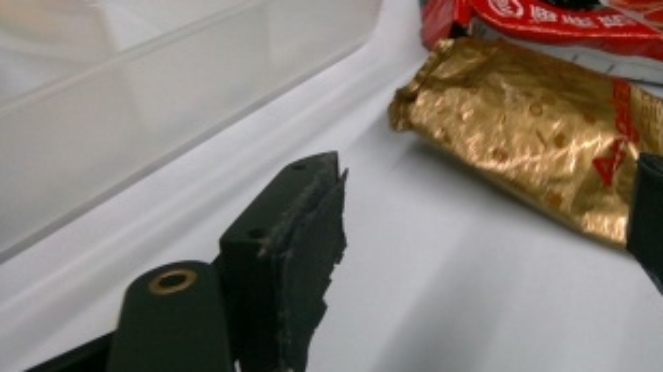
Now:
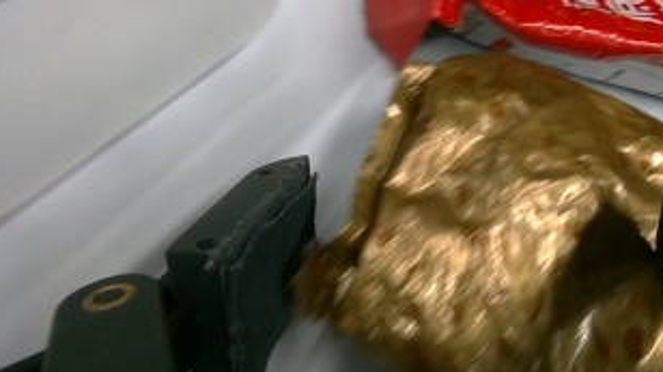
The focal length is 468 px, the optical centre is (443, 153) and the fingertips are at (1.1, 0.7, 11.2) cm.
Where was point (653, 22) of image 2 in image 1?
[593, 26]
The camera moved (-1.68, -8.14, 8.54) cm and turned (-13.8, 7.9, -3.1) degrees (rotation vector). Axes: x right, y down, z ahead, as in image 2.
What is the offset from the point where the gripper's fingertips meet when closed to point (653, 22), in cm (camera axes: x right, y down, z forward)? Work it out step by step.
Same point in image 1: (593, 26)
Lens distortion: small
Corrected for the turn = (593, 26) rotated by (13.8, -7.9, 3.1) degrees = (545, -91)
Disparity in y = -91 - 22 = -113 px
Pixels from centre = -91 - 153 = -244 px
Depth = (focal length × move down - pixels from centre × move ahead) / disparity = (468 × (-8.14) - (-244) × 8.54) / (-113) = (-3809.52 - (-2083.76)) / (-113) = -1725.76 / (-113) = 15.3 cm
Right of the camera = (x - centre x) × depth / focal length = (653 - 443) × 15.3 / 468 = 6.9 cm
Down from the camera = (y - centre y) × depth / focal length = (22 - 153) × 15.3 / 468 = -4.3 cm
Offset = (right, down, depth) - fingertips = (6.9, -4.3, 15.3) - (1.1, 0.7, 11.2) = (5.8, -5.0, 4.1) cm
Between the fingers? no
